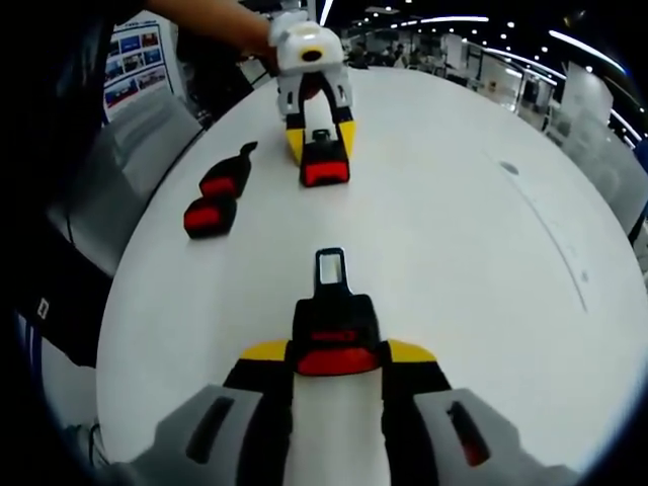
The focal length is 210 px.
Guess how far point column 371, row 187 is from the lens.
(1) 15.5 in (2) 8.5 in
(2) 8.5 in
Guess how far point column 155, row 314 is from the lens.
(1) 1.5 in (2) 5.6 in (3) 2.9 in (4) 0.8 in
(2) 5.6 in
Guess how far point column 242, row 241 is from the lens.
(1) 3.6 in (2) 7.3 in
(2) 7.3 in
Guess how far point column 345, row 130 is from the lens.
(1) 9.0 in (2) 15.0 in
(1) 9.0 in
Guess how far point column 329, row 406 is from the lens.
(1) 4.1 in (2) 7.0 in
(1) 4.1 in
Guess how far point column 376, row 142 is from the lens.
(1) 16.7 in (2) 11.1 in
(2) 11.1 in
